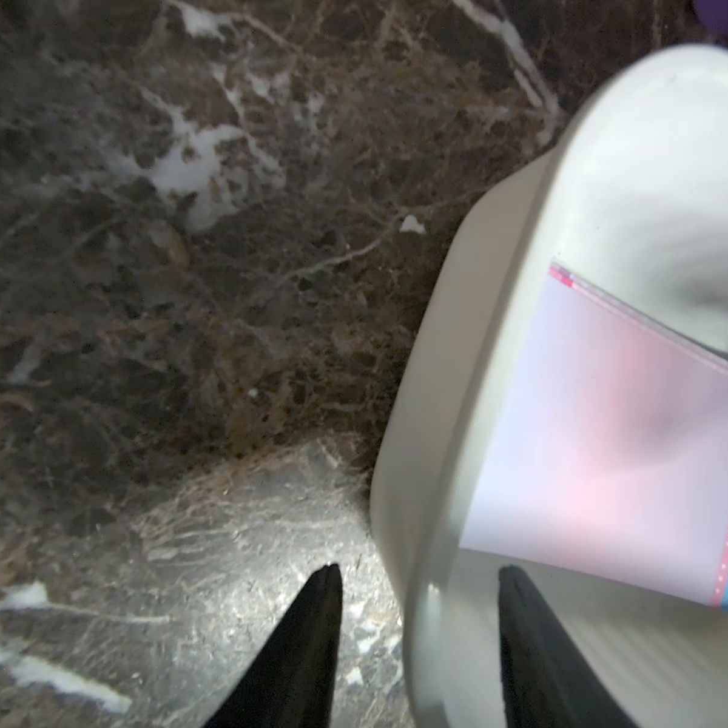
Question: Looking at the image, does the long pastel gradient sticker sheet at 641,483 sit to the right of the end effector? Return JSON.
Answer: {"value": true}

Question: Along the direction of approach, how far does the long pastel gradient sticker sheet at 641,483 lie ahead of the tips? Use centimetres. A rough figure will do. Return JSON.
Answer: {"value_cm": 6}

